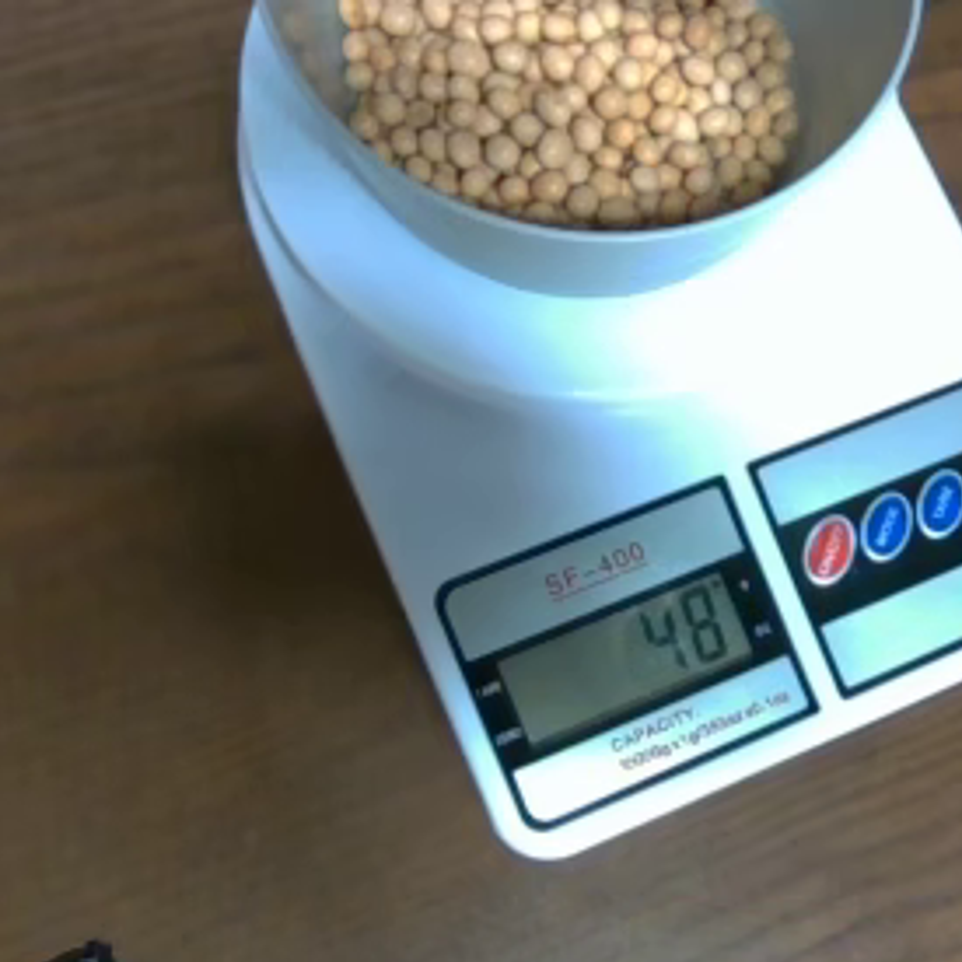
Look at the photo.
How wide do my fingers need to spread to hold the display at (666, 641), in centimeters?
2.1 centimeters
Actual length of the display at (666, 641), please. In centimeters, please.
5.2 centimeters
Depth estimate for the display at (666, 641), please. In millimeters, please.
242 millimeters
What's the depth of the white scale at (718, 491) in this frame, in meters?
0.247 meters
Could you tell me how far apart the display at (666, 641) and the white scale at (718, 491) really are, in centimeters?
3.5 centimeters
